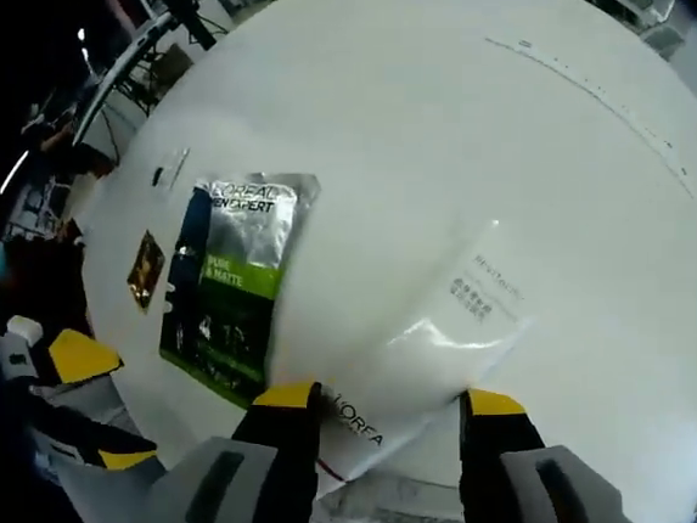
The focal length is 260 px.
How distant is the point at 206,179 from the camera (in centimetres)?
19.4

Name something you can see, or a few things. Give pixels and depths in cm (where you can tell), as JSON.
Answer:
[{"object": "sachet", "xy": [230, 282], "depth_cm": 16.1}, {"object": "small dark card", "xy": [146, 270]}, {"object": "white table", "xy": [377, 114], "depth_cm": 16.2}, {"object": "white tube", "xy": [431, 332], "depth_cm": 11.5}]

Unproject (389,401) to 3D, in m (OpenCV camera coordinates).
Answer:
(0.016, 0.060, 0.097)

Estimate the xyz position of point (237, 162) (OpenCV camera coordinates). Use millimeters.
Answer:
(-93, -81, 187)

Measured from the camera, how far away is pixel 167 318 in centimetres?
17.5

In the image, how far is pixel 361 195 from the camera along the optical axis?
0.15 metres

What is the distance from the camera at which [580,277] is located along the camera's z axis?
106mm

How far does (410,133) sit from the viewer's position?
15.2 cm

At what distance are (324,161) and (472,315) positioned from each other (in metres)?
0.13

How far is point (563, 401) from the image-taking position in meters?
0.09

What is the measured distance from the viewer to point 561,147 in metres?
0.12

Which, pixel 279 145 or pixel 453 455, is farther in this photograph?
pixel 279 145

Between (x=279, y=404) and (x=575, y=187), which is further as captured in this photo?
(x=575, y=187)

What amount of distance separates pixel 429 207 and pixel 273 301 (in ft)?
0.35

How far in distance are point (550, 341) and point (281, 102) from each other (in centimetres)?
26.6

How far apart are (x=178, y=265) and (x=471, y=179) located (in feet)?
0.73

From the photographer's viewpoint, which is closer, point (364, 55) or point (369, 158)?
point (369, 158)

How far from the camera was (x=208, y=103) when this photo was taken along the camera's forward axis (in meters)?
0.23
